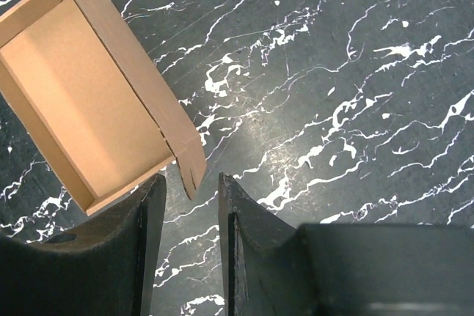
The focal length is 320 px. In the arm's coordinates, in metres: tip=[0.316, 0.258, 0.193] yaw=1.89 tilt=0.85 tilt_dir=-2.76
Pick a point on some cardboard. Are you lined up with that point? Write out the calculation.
Cardboard: pixel (68, 64)
Where the gripper would land, going straight down: (208, 155)
Error right in the image ≈ -0.143 m
Error up in the image ≈ 0.095 m
Image right, in the arm's axes = (cos(yaw), sin(yaw)) = (cos(1.89), sin(1.89)) = (-0.314, 0.949)
Image up, in the arm's axes = (-sin(yaw), cos(yaw)) = (-0.949, -0.314)
Move = error right × image right + error up × image up = -0.143 × (-0.314, 0.949) + 0.095 × (-0.949, -0.314) = (-0.045, -0.166) m
Target = tip + move = (0.316, 0.258) + (-0.045, -0.166) = (0.271, 0.092) m
Length of the move = √((-0.045)² + (-0.166)²) = 0.172 m
Lined up (within 0.02 m)? 0.172 ≥ 0.02, so no
